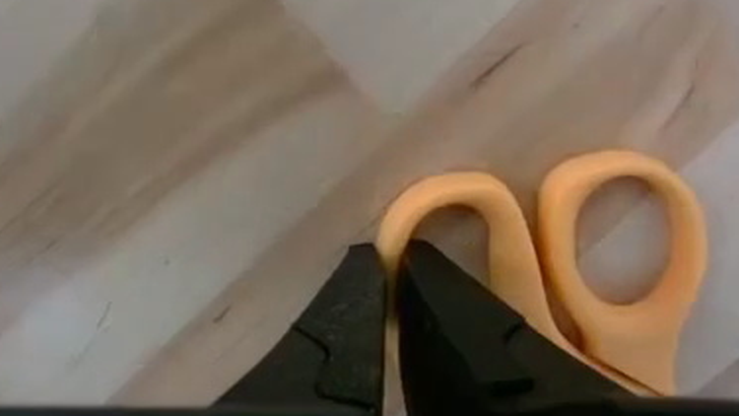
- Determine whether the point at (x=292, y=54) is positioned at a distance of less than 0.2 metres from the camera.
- yes
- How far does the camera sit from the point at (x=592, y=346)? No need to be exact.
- 12 centimetres
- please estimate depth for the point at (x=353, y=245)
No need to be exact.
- 11 centimetres
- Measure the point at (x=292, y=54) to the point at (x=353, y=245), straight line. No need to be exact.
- 3 centimetres
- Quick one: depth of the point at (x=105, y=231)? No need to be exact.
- 10 centimetres
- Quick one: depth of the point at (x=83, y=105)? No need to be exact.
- 9 centimetres
